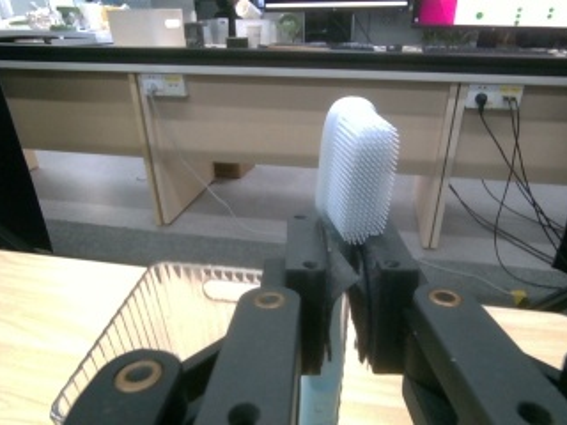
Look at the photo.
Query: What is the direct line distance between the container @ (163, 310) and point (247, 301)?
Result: 15.9 centimetres
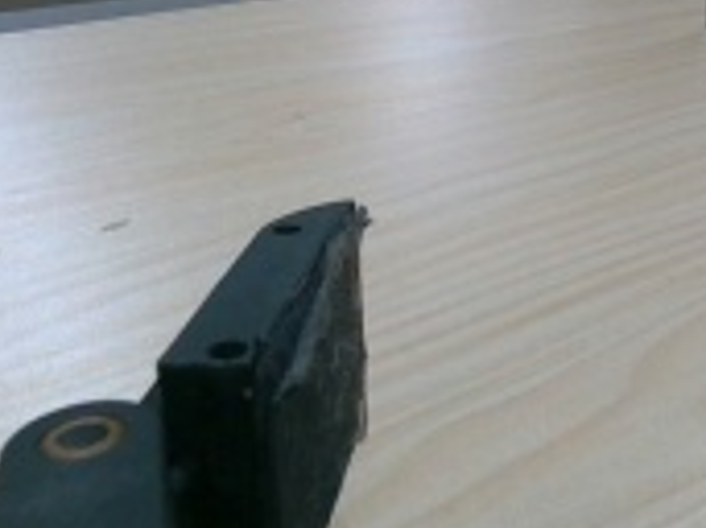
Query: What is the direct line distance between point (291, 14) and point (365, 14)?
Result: 3.6 centimetres
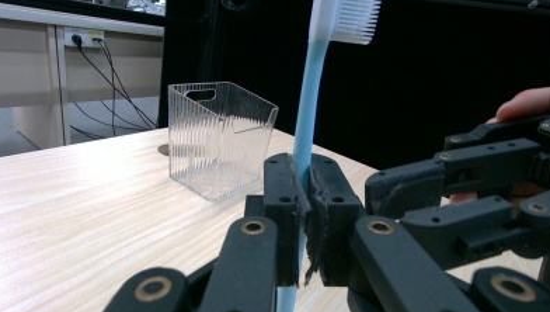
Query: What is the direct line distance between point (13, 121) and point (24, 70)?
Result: 66.8 centimetres
